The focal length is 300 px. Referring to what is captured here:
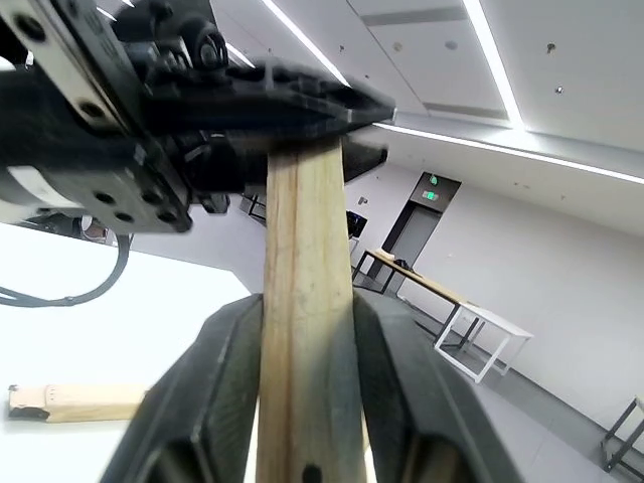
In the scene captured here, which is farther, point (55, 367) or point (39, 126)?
point (55, 367)

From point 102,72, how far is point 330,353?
4.53 inches

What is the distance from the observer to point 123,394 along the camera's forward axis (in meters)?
0.336

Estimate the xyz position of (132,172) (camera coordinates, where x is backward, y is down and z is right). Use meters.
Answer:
(-0.117, -0.036, -0.071)

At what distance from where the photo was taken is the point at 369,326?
79 mm

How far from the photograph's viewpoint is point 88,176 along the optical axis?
120mm

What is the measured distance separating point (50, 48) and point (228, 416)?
11.7 centimetres

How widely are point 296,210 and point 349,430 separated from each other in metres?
0.070

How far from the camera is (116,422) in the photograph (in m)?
0.318

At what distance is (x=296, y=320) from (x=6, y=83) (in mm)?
138

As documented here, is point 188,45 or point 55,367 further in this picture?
point 55,367

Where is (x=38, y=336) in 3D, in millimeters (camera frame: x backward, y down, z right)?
(-367, 86, -338)

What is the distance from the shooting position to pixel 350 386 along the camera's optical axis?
0.082 meters

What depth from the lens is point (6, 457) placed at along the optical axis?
238 millimetres

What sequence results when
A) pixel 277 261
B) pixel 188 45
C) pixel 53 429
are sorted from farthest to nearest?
pixel 53 429 → pixel 188 45 → pixel 277 261

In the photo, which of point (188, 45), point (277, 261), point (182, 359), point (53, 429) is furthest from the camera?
point (53, 429)

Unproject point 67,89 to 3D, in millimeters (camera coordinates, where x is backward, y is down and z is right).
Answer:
(-100, -58, -83)

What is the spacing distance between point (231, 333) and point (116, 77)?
0.099 meters

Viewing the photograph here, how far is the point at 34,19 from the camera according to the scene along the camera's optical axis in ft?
0.272

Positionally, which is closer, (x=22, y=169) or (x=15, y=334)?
(x=22, y=169)

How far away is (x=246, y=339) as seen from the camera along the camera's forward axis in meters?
0.077

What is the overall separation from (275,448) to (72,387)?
345mm

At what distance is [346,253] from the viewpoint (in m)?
0.100
